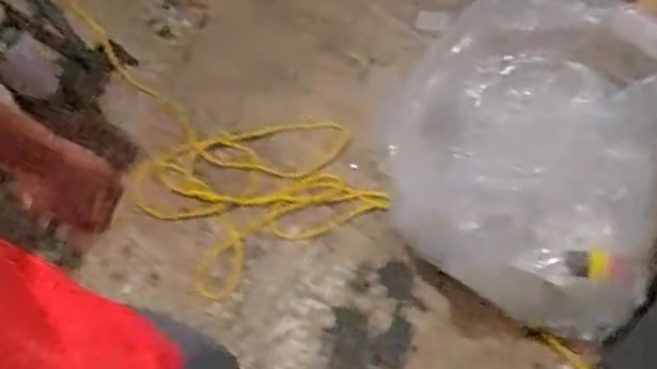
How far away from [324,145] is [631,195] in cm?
69.4

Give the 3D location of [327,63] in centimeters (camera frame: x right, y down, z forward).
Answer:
(-0.1, -28.4, 183.8)

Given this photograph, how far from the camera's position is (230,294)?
5.125ft

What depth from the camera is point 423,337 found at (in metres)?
1.48

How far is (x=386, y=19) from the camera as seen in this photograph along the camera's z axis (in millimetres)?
1898

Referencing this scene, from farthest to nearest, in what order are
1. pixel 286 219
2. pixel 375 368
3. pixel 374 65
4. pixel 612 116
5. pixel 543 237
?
pixel 374 65 → pixel 286 219 → pixel 375 368 → pixel 543 237 → pixel 612 116

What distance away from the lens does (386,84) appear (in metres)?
1.73

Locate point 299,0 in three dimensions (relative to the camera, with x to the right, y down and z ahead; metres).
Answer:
(-0.068, -0.449, 1.914)

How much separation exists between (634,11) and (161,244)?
1007mm

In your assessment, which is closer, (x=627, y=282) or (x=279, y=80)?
(x=627, y=282)

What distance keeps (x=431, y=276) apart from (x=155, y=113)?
0.76 meters

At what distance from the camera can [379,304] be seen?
152.4 centimetres

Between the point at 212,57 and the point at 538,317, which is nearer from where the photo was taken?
the point at 538,317

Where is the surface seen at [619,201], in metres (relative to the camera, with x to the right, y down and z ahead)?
(0.494, 0.029, 1.293)

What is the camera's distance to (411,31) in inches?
74.32

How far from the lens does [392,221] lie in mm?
1588

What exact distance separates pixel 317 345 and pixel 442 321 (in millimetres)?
241

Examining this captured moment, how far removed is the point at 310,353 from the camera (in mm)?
1501

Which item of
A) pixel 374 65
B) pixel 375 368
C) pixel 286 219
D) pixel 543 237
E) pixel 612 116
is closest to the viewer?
pixel 612 116

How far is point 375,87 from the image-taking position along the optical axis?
175.6 cm

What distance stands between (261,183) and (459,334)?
1.760ft

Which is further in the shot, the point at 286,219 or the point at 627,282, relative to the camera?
the point at 286,219

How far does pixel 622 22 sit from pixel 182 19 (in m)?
1.10
